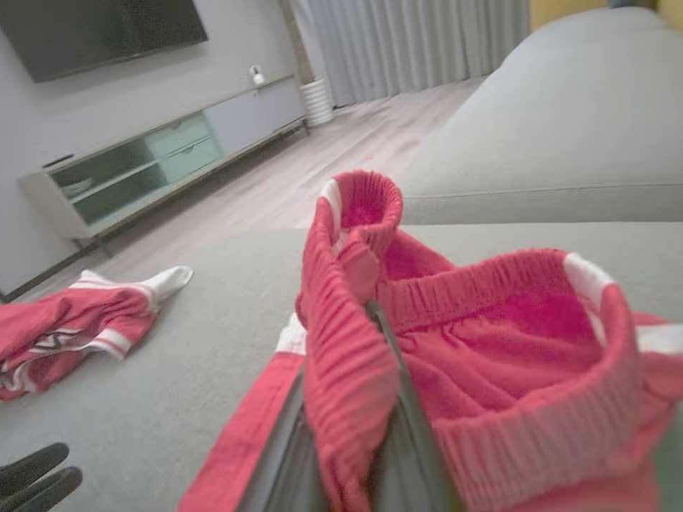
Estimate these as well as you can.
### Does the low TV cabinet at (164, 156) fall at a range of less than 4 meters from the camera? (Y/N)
Y

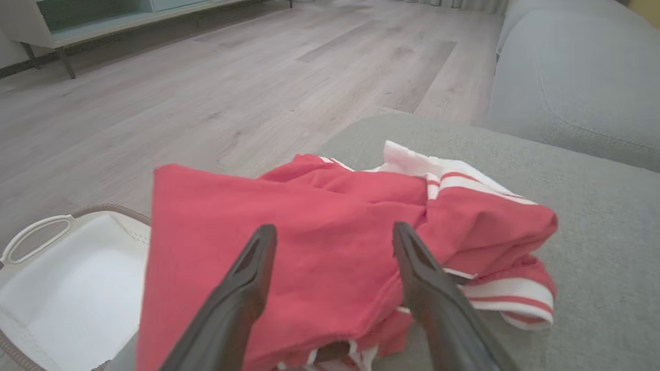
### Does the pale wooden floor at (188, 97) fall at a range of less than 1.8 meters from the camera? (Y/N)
Y

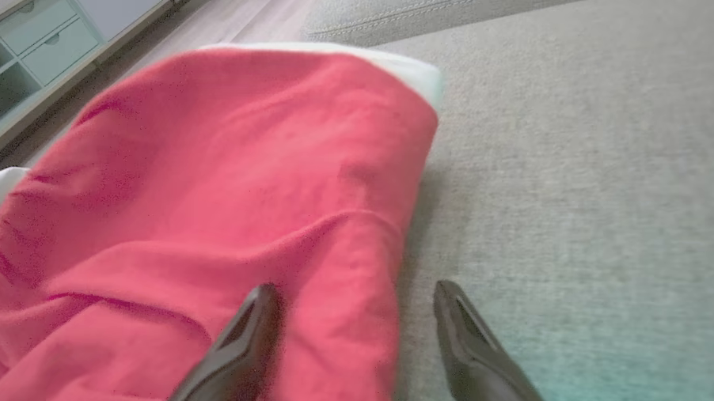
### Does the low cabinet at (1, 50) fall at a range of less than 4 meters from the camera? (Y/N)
Y

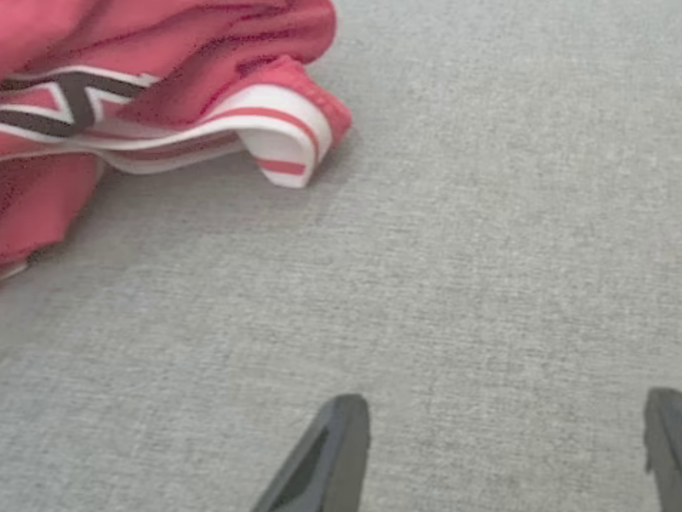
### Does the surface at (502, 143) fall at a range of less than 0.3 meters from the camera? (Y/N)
Y

